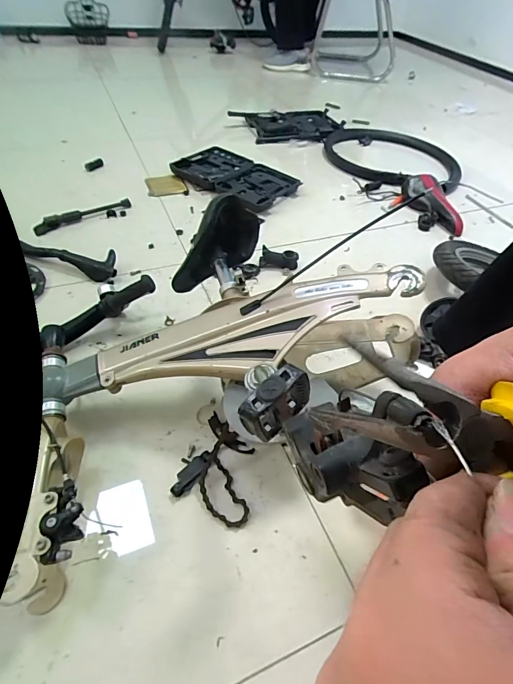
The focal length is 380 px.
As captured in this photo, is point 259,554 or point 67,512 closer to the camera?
point 67,512

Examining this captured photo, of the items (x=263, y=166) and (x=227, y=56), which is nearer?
(x=263, y=166)

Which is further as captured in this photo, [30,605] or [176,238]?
[176,238]

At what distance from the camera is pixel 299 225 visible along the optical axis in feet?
3.75

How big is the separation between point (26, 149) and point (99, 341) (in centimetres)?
91.2

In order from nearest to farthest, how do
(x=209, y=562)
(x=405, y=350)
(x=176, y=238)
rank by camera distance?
(x=209, y=562)
(x=405, y=350)
(x=176, y=238)

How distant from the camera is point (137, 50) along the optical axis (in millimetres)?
2265

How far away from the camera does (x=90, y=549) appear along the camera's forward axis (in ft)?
1.74

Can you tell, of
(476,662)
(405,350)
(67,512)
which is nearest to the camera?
(476,662)

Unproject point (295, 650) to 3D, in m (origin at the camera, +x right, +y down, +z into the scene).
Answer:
(0.048, 0.382, 0.475)

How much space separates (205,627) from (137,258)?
0.77 meters

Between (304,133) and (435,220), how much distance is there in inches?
29.08

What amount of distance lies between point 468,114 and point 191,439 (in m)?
2.44

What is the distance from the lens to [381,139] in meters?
1.67

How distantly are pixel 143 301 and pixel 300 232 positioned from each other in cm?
50.6

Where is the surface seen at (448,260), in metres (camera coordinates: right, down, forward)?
(0.452, -0.191, 0.902)

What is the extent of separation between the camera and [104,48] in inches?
88.21

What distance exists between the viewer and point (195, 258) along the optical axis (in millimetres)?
704

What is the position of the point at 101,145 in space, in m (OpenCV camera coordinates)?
(-0.546, -0.692, 1.352)

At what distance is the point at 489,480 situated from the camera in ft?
0.38

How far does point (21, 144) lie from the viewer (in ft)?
4.24

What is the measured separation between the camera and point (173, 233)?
1.06 m

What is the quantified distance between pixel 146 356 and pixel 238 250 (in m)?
0.27
